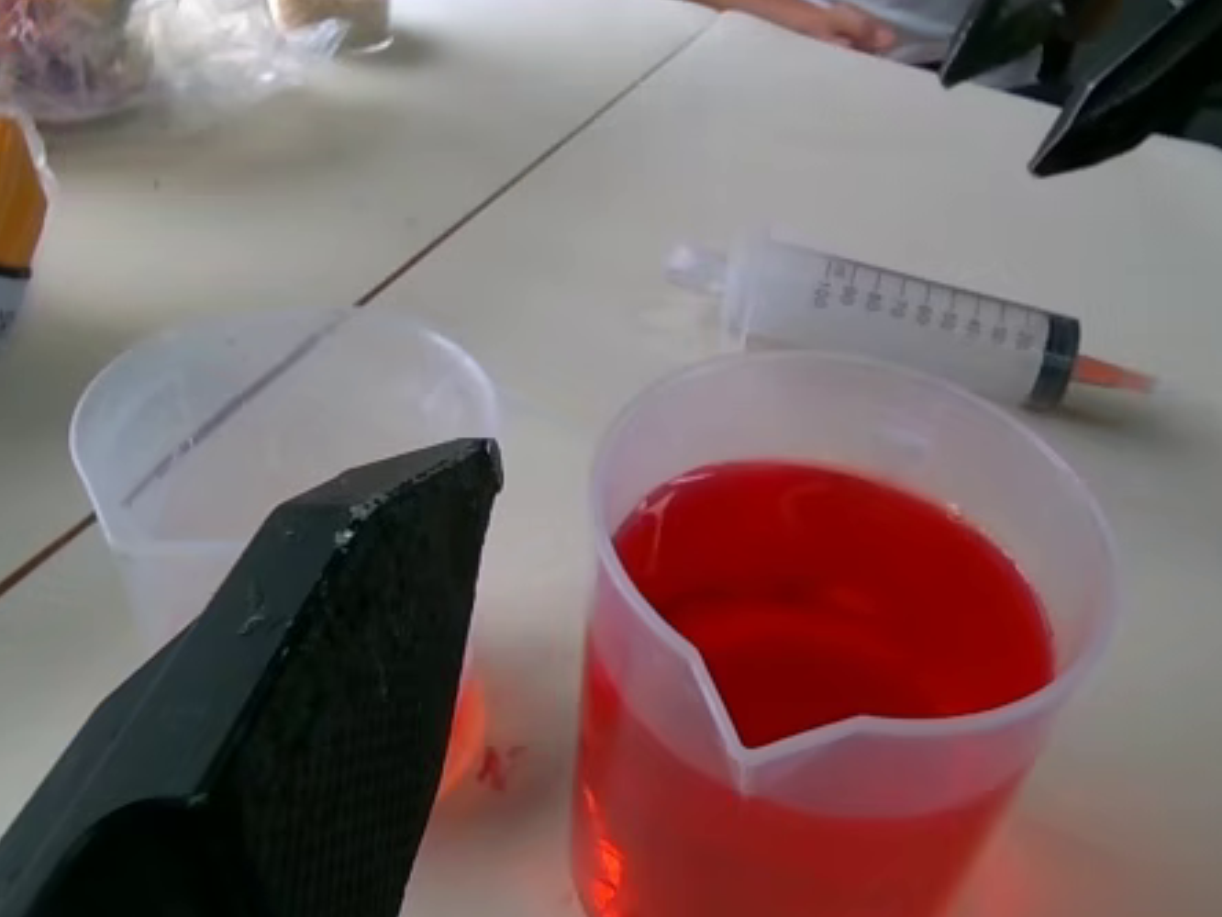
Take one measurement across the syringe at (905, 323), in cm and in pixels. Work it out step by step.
True size ≈ 19.1 cm
Opposite edges: (668, 272), (1152, 378)
Apparent size = sqrt((1152 - 668)^2 + (378 - 272)^2) = 495 px
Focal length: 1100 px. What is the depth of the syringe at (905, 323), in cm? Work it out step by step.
Distance from the camera = focal length * true size / apparent size = 1100 * 19.1 / 495 = 42.4 cm
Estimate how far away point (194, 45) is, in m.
0.477
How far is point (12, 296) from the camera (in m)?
0.315
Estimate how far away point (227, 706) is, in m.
0.060
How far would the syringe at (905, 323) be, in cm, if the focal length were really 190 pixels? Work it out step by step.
Distance from the camera = focal length * true size / apparent size = 190 * 19.1 / 495 = 7.3 cm
